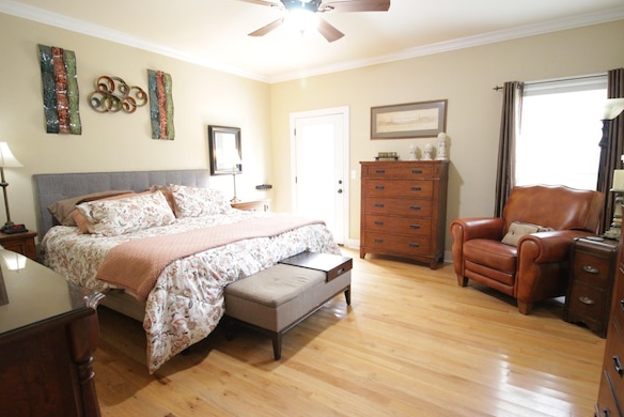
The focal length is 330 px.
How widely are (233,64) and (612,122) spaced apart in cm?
446

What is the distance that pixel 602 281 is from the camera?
96.8 inches

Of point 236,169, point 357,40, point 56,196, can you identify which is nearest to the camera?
point 56,196

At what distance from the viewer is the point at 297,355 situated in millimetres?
2281

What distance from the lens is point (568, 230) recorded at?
3094mm

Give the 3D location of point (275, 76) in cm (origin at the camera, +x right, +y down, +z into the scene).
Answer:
(-60, -214, 544)

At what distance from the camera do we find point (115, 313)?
2941 millimetres

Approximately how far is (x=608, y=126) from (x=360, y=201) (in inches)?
103

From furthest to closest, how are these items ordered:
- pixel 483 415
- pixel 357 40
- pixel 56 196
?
pixel 357 40 > pixel 56 196 > pixel 483 415

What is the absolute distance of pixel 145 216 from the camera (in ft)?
10.3

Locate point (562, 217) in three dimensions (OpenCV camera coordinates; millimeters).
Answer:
(2409, 90, 3192)

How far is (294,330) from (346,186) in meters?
2.85

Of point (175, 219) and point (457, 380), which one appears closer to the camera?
point (457, 380)

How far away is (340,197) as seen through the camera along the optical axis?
5.16m

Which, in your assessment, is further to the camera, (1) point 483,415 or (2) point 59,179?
(2) point 59,179

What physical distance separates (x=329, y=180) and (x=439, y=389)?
12.0ft

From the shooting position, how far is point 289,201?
224 inches

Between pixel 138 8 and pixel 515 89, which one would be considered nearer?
pixel 138 8

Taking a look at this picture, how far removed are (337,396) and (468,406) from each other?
2.33ft

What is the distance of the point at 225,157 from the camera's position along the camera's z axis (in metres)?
4.86

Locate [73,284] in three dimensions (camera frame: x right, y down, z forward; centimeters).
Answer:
(-79, 25, 109)

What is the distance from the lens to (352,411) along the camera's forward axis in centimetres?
176

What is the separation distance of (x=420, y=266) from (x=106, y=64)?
424cm
